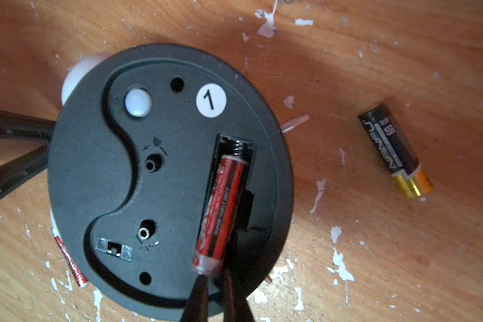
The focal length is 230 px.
Prompt: alignment move for the red-and-black battery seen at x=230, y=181? (Unit: centimeters) A rough figure will do. Return JSON. Use signs: + is left and down.
Response: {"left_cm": 0, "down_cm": -4}

Prompt: If the hand keeps moving straight where it points, how far until the fingertips are level with the red-and-black battery? (Unit: centimeters) A rough figure will do. Return JSON.
Response: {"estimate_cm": 2}

